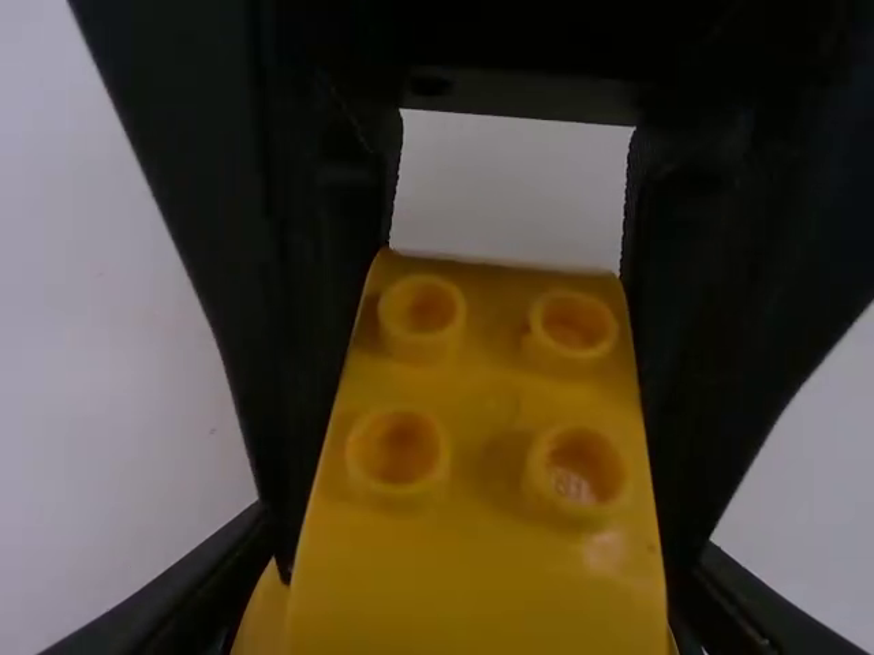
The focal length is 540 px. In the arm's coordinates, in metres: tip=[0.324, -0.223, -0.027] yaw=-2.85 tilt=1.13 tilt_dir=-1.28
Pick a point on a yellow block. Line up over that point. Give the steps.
Yellow block: pixel (497, 466)
Spot straight below the gripper: (451, 526)
Offset right in the picture ~ 0.004 m
Offset up in the picture ~ -0.010 m, after correcting for the viewing angle (in raw pixels, the point is above the landing spot)
Picture right, in the arm's axes = (cos(yaw), sin(yaw)) = (cos(-2.85), sin(-2.85)) = (-0.958, -0.287)
Picture up, in the arm's axes = (-sin(yaw), cos(yaw)) = (0.287, -0.958)
Move = offset right * picture right + offset up * picture up = 0.004 * (-0.958, -0.287) + (-0.010) * (0.287, -0.958) = (-0.007, 0.008) m
New position = tip + move = (0.324, -0.223) + (-0.007, 0.008) = (0.317, -0.215) m
Distance to move = sqrt((-0.007)**2 + 0.008**2) = 0.011 m
Lined up already (within 0.02 m)? 0.011 < 0.02, so yes
